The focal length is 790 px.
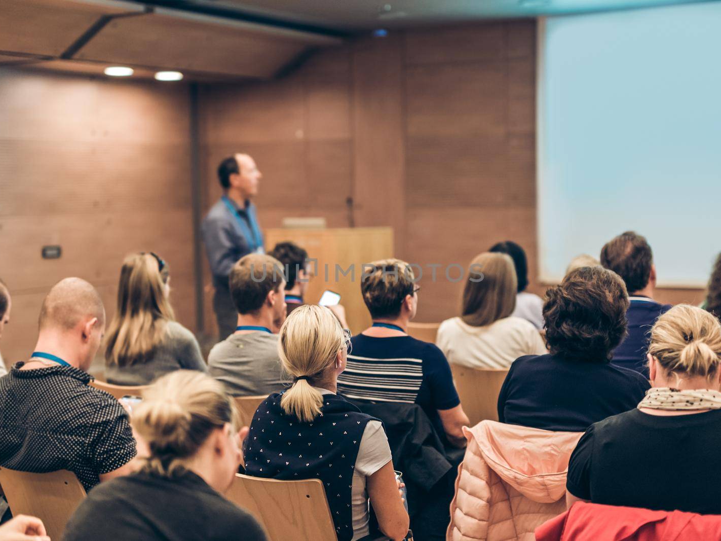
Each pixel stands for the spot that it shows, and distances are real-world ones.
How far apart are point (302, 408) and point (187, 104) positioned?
6748mm

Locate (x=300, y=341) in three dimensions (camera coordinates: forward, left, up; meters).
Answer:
(2.28, 0.17, -0.20)

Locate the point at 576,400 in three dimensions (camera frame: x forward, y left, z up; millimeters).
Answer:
(2393, -653, -393)

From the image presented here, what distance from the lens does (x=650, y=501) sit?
1932mm

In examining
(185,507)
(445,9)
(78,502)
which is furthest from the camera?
(445,9)

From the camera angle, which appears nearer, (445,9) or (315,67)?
(445,9)

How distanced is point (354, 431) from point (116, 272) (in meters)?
5.82

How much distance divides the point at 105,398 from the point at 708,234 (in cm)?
557

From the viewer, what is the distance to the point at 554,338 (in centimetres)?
246

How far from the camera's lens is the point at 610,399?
7.82 feet

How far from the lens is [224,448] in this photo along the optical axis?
161 centimetres

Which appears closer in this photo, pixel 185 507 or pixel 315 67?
pixel 185 507

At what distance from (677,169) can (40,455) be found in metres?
5.73

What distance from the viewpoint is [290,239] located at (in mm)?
6742

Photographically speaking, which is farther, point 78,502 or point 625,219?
point 625,219

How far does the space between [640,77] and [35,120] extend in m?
5.09

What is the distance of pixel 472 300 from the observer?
12.3 feet

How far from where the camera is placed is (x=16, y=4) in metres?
5.20

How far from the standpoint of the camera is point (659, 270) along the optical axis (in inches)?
263

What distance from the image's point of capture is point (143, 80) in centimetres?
778

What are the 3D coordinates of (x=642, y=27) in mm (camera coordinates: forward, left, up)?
(6525, -2326, 2004)

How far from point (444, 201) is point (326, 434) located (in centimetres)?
547

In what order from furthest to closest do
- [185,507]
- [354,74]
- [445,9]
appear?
[354,74] > [445,9] > [185,507]
